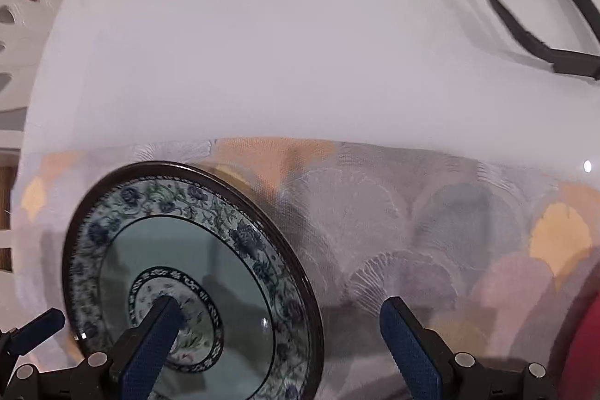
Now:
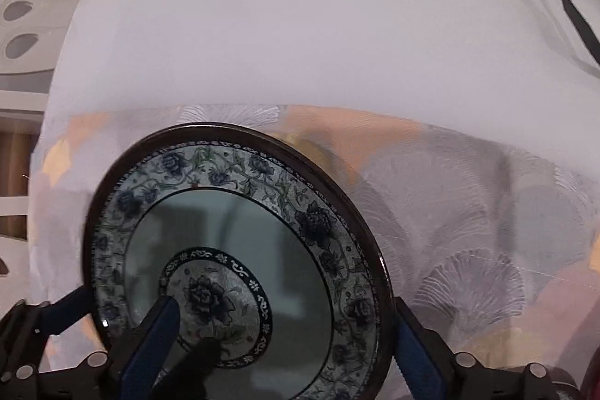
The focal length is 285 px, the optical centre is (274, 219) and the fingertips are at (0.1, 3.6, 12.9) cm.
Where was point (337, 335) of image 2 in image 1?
[277, 334]
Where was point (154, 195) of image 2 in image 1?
[117, 225]
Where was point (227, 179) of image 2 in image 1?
[173, 207]
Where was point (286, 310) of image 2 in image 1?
[232, 315]
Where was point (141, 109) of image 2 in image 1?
[101, 148]
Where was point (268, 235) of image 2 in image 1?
[210, 252]
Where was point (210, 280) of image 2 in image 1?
[168, 294]
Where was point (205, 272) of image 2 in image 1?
[163, 288]
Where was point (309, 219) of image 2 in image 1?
[240, 236]
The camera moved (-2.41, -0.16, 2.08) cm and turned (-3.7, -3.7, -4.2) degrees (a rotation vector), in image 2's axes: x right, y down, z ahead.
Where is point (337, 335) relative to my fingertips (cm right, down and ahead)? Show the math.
Match in image 1: (277, 334)
Lens distortion: too large to triangulate
Estimated depth ≈ 11.3 cm
Right of the camera ≈ 2.7 cm
Down from the camera ≈ 5.0 cm
Offset = (right, down, depth) − fingertips = (2.7, 5.0, 11.3) − (0.1, 3.6, 12.9) = (2.6, 1.4, -1.6) cm
Between the fingers? maybe
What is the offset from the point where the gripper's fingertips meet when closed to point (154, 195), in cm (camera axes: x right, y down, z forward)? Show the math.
Match in image 1: (117, 225)
Lens distortion: too large to triangulate
Estimated depth ≈ 13.5 cm
Right of the camera ≈ -6.1 cm
Down from the camera ≈ -1.2 cm
Offset = (right, down, depth) − fingertips = (-6.1, -1.2, 13.5) − (0.1, 3.6, 12.9) = (-6.2, -4.8, 0.6) cm
Between the fingers? no
